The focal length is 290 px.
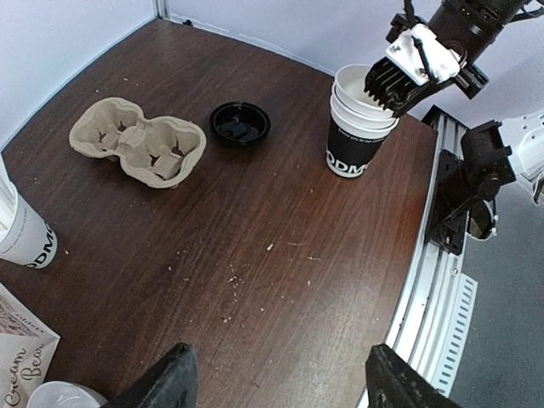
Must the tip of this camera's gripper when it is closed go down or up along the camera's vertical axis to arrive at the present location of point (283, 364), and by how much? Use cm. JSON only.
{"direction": "down", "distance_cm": 11.8}

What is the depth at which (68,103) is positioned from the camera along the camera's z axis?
408 mm

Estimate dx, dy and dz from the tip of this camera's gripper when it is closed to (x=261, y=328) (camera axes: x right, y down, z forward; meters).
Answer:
(-0.022, 0.079, 0.213)

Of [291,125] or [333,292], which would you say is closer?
[333,292]

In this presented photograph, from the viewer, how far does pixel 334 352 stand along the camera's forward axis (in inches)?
11.96

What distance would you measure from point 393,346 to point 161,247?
31.4 centimetres

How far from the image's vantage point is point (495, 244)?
1.298ft

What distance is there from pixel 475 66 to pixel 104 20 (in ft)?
2.253

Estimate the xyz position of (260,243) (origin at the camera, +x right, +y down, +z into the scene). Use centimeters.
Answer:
(-2.4, 3.8, 35.0)

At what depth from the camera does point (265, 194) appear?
1.246 feet

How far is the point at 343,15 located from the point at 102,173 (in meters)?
0.505

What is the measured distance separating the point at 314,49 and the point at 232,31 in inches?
8.26

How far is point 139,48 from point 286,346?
2.028ft

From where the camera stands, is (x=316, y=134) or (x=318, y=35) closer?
(x=316, y=134)

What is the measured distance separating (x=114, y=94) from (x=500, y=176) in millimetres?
621

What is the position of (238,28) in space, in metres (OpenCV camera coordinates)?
(-0.097, -0.431, 0.573)

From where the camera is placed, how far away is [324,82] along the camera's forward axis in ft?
1.640

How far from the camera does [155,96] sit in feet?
1.417

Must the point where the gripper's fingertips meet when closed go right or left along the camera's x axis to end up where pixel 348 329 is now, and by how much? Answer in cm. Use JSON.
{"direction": "right", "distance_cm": 8.1}

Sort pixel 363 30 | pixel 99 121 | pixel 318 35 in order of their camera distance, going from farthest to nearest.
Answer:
pixel 318 35
pixel 363 30
pixel 99 121

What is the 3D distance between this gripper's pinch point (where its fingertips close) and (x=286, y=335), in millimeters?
231

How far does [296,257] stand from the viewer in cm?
34.8

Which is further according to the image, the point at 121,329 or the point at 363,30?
the point at 363,30

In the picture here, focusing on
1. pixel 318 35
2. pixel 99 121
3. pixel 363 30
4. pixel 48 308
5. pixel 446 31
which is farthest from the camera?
pixel 318 35

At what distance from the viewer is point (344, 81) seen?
0.319 meters

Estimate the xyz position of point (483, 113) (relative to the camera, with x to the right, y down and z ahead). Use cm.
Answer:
(42.3, -20.5, 46.7)

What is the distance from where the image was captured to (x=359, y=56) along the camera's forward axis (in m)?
0.510
